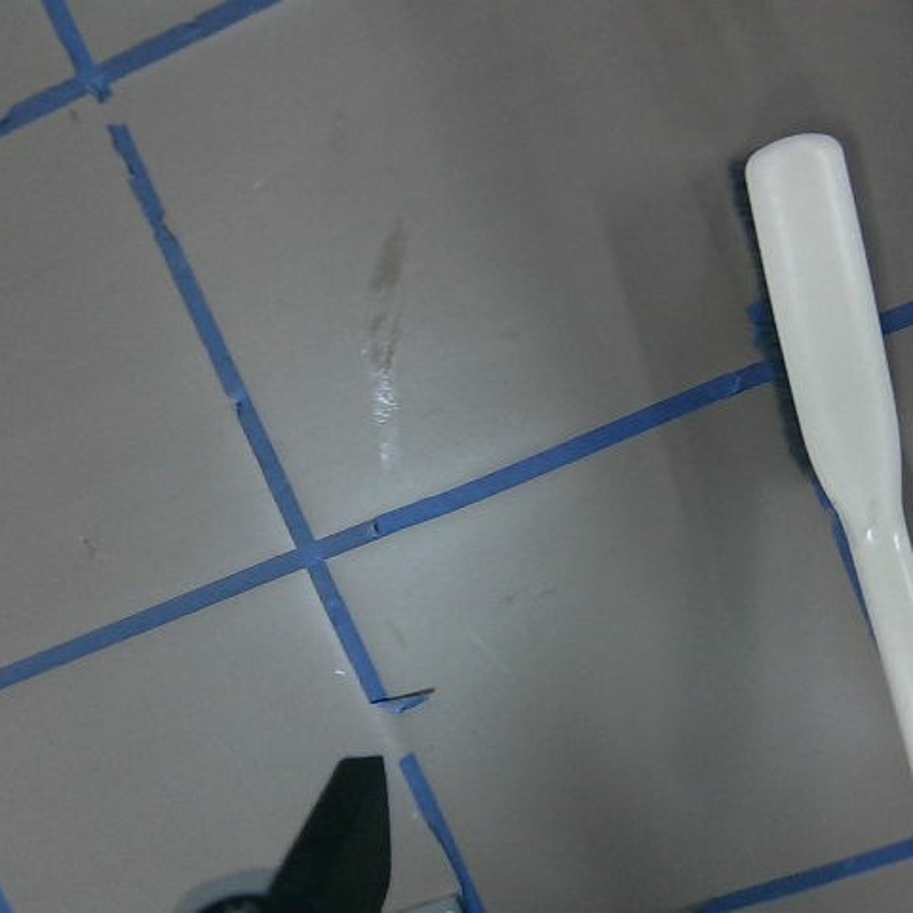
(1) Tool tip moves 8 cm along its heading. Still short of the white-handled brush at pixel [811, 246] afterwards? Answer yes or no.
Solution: Yes.
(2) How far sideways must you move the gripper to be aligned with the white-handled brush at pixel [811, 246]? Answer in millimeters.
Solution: Lining my fingers up with the white-handled brush at pixel [811, 246] takes a sideways move of 75 mm right.
